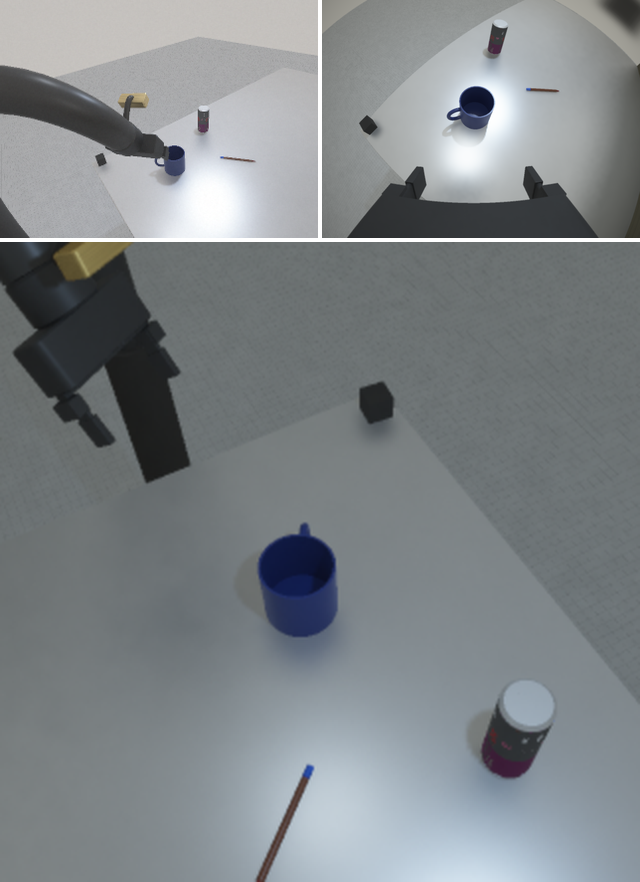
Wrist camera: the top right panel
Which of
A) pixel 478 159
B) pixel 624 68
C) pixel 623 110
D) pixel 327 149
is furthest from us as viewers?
pixel 327 149

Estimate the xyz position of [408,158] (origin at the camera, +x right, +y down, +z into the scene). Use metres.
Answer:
(-0.198, 0.109, 0.370)

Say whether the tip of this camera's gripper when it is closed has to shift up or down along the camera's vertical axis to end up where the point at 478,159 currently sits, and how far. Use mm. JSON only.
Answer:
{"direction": "down", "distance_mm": 46}

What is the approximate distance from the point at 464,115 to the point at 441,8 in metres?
2.60

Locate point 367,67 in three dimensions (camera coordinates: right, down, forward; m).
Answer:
(-1.443, -0.657, 1.457)

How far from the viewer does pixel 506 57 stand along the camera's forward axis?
54.4 cm

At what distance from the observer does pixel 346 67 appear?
1433 millimetres

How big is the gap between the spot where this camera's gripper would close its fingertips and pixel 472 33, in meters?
0.62

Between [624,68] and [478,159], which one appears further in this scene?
[624,68]

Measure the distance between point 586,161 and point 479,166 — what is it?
1.197 feet

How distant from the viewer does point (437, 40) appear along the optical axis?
1699mm

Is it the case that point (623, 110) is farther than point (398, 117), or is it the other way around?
point (623, 110)

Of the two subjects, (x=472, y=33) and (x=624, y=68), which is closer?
(x=472, y=33)

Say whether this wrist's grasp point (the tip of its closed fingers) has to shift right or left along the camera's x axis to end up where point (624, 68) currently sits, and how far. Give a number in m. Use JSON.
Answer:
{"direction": "right", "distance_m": 1.057}

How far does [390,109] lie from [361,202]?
48.21 inches

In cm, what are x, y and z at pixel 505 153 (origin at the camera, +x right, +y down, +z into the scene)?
(6.6, 9.6, 40.5)

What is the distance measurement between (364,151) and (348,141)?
264 millimetres

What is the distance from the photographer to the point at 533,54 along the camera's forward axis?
22.50 inches

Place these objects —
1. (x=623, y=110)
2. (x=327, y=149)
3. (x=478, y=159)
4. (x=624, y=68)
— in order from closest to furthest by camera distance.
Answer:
1. (x=478, y=159)
2. (x=623, y=110)
3. (x=624, y=68)
4. (x=327, y=149)

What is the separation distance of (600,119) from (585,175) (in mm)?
253

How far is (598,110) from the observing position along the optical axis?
506mm

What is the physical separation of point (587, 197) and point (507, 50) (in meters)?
0.62

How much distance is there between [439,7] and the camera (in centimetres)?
205.6

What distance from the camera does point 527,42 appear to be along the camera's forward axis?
60.1cm

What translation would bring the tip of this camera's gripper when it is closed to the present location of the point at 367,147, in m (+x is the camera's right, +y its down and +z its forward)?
(-1.062, 0.206, 0.972)

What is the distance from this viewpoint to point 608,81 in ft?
1.96

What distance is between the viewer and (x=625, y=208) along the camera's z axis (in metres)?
0.35
